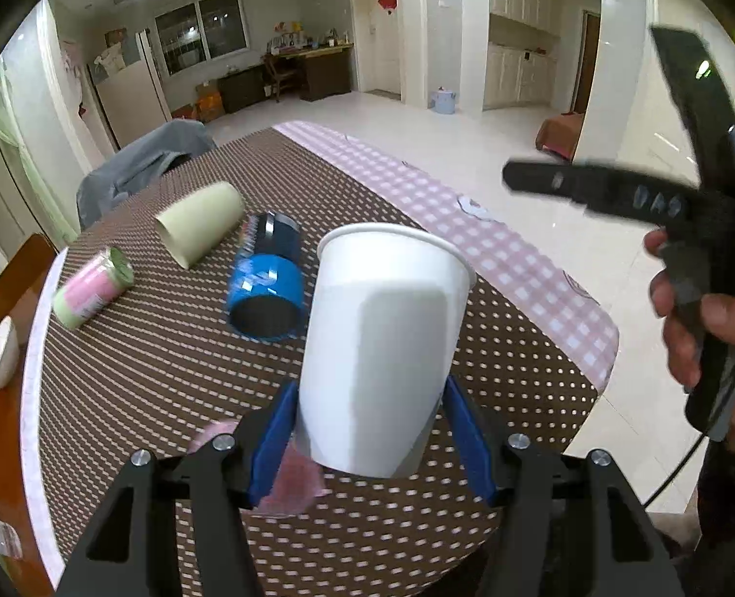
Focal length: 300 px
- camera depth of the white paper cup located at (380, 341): 4 in
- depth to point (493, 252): 12 in
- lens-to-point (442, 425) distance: 8 in
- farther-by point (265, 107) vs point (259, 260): 120 in
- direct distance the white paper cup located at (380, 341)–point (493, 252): 10 in
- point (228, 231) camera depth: 14 in
